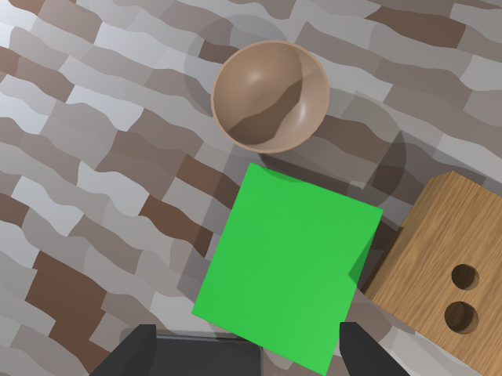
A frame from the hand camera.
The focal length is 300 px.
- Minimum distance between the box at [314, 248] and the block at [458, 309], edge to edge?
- 0.4 inches
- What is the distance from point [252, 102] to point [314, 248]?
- 7.2 inches
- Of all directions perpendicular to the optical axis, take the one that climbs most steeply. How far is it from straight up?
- 79°
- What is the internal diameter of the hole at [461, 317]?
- 1.1 inches
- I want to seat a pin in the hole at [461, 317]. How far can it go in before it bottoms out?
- 0.9 inches
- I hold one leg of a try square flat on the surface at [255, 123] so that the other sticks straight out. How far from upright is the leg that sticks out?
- 3°
